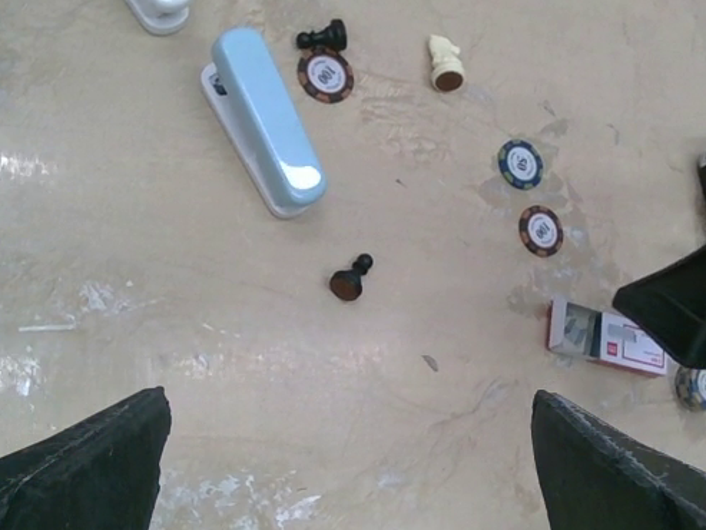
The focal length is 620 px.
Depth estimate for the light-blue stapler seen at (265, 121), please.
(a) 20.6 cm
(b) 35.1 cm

(b)

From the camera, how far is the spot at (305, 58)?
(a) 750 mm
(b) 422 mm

(b)

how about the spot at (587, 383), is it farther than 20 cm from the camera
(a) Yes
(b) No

(a)

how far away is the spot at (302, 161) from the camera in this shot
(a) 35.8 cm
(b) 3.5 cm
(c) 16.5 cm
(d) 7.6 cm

(a)

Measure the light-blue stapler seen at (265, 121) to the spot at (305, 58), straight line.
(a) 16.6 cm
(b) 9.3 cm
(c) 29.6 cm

(b)

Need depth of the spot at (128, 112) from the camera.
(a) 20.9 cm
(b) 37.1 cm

(b)

